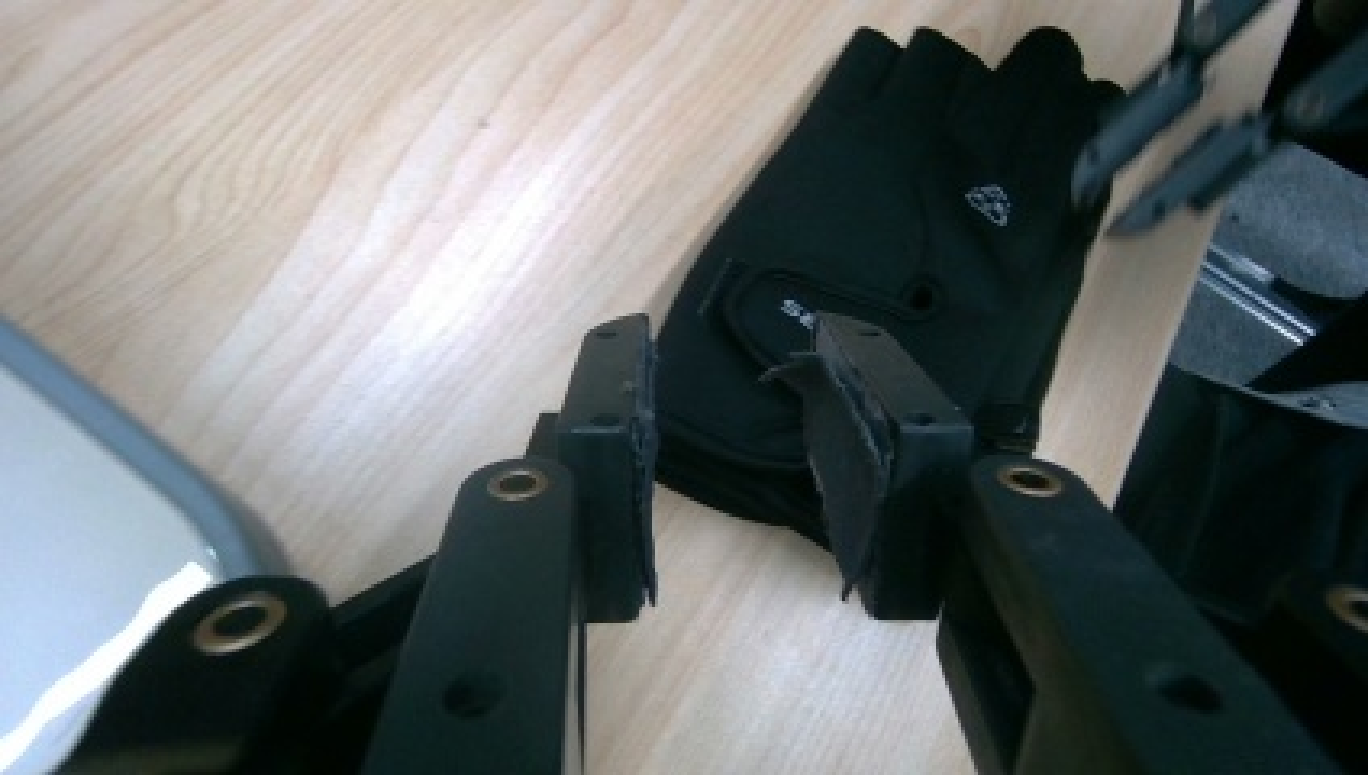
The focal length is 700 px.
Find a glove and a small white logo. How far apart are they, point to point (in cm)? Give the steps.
Glove: pixel (905, 227), depth ≈ 22.2 cm
Small white logo: pixel (985, 198), depth ≈ 22.6 cm
Offset in the image plane ≈ 3.0 cm
Depth offset = 22.6 - 22.2 = 0.4 cm
Distance = √(offset in the image plane² + depth offset²) = √(3.0² + 0.4²) = 3.0 cm
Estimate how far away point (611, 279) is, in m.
0.218
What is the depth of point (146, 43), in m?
0.224
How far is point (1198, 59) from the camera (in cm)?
18.5
